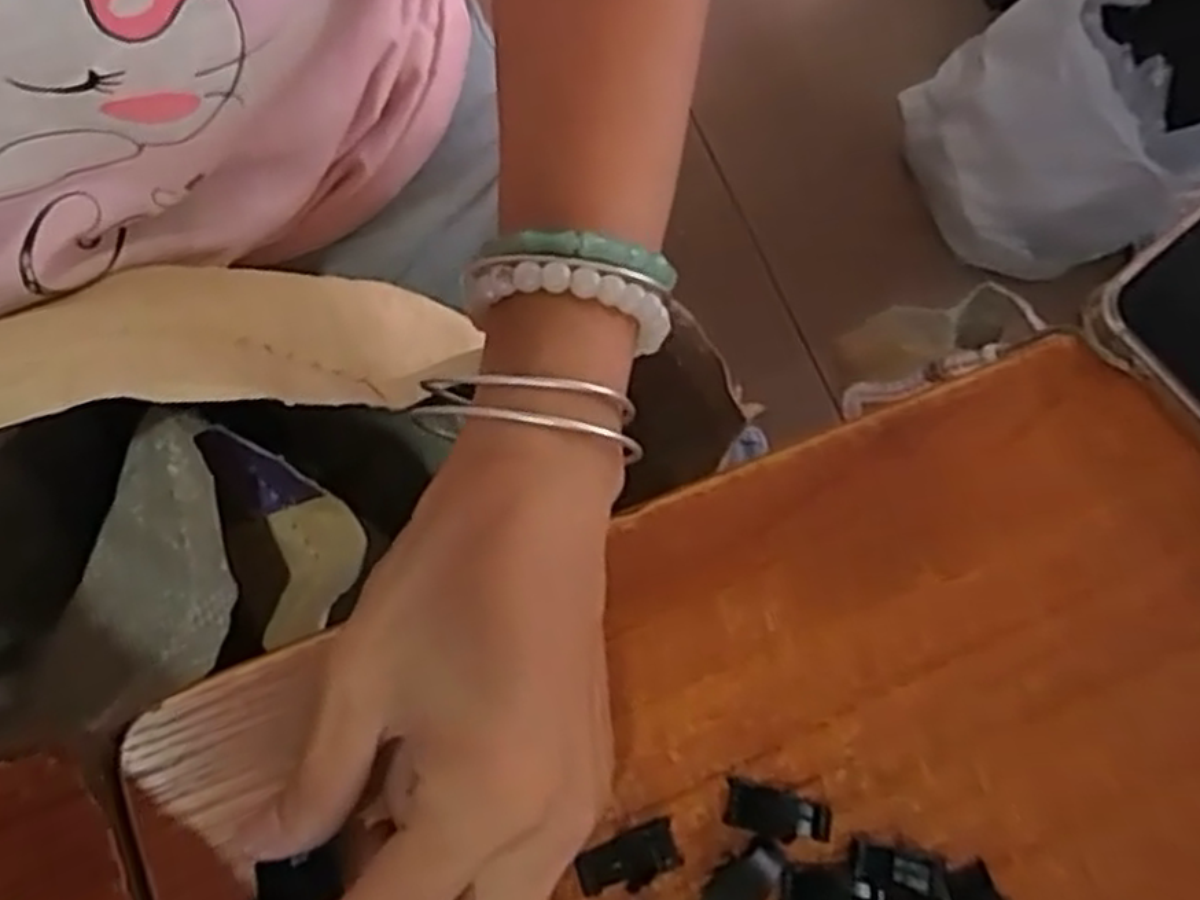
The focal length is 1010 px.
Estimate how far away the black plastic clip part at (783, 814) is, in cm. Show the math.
Edge pixels: (724, 801), (832, 827)
Physical span ≈ 2.9 cm
Span in the image = sqrt((832 - 724)^2 + (827 - 801)^2) = 111 px
Depth = focal length * physical span / span in the image = 1010 * 2.9 / 111 = 26.4 cm
